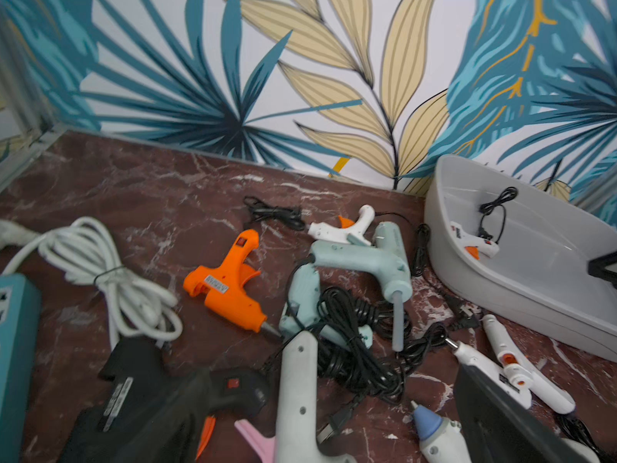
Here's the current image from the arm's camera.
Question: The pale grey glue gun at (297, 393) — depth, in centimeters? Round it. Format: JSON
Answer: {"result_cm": 24}

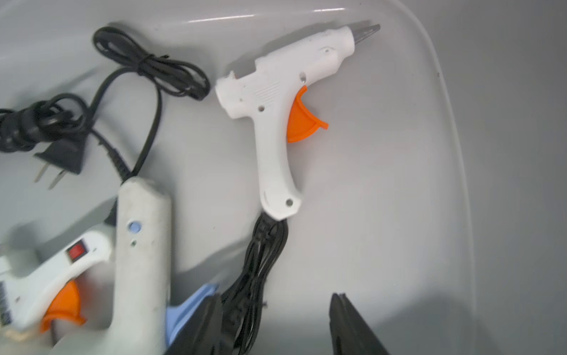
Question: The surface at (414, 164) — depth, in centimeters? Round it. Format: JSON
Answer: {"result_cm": 18}

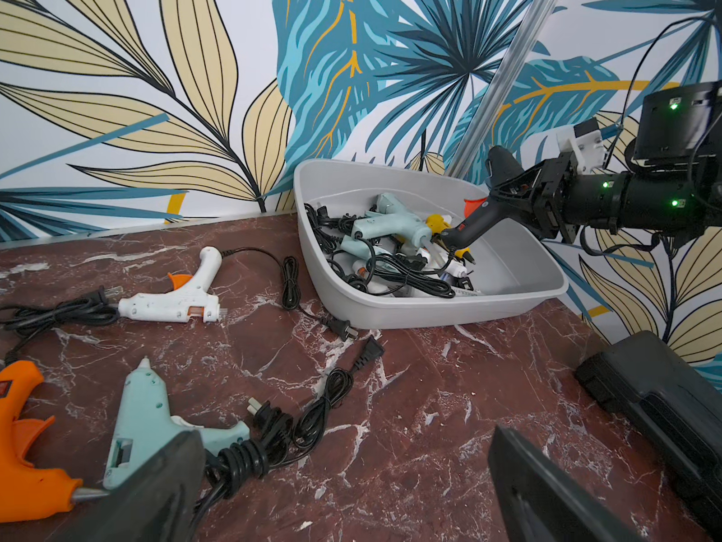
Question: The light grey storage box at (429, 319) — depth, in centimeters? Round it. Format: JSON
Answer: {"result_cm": 45}

